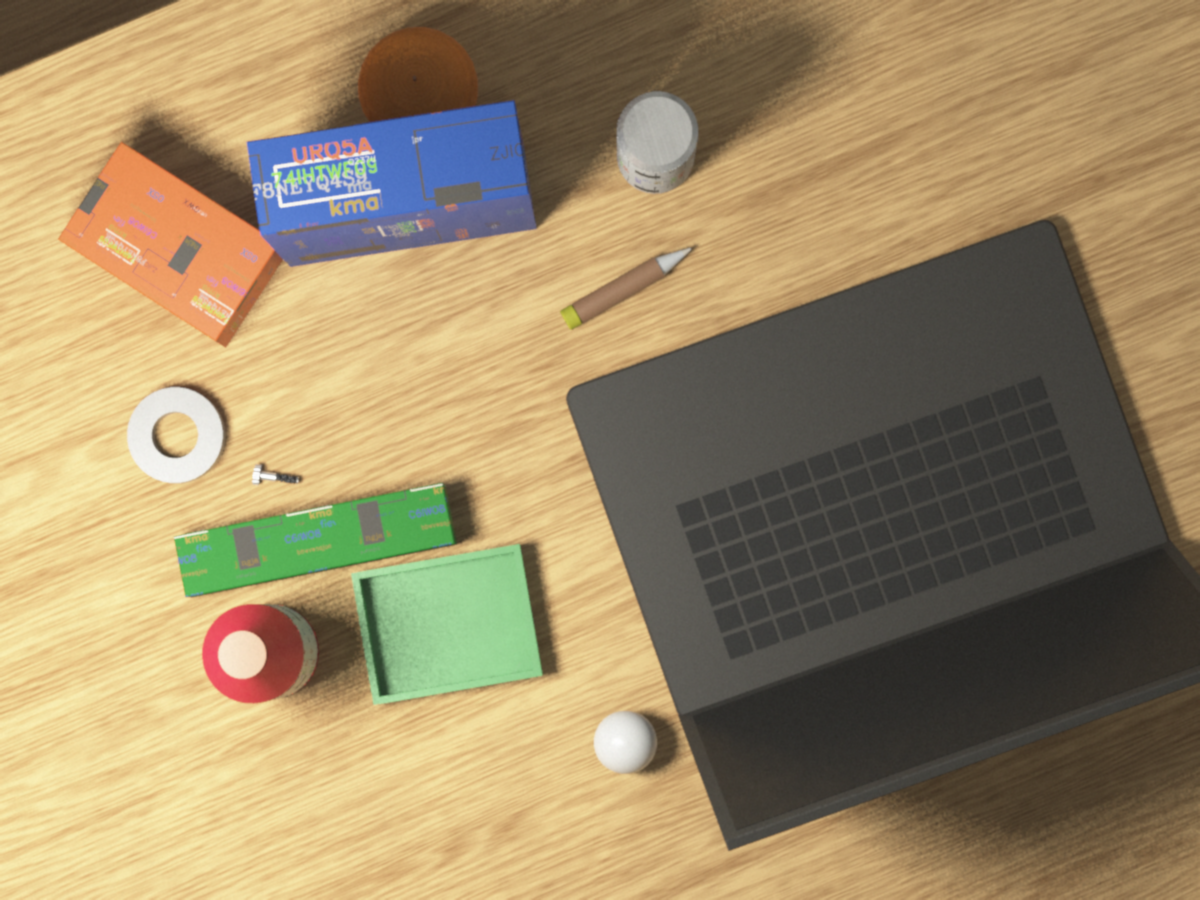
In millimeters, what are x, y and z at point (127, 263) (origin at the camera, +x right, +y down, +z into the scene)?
(-316, -125, 2515)

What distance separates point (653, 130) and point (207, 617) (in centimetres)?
45.9

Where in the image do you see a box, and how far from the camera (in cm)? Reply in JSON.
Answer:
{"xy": [315, 540], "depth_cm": 253.3}

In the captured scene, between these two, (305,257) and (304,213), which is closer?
(304,213)

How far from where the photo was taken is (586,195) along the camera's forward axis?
2.582 m

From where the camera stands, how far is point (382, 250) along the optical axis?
100.96 inches

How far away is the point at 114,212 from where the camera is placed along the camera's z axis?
2517 millimetres

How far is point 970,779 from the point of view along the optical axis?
2.564 m

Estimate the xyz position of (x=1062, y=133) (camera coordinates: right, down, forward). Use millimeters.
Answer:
(317, -217, 2583)

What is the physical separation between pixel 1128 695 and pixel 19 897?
77.1cm

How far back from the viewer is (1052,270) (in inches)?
101.05

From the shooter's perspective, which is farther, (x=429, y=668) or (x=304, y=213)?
(x=429, y=668)

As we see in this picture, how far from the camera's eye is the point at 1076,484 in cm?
255.9

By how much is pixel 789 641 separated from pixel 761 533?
76mm

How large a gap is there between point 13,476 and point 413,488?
0.279 m

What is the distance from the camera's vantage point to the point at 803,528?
2559 mm

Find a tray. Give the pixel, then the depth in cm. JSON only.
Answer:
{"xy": [446, 624], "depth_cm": 256.7}

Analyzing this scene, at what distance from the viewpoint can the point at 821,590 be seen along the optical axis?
2558 mm

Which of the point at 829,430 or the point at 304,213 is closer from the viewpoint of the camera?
the point at 304,213
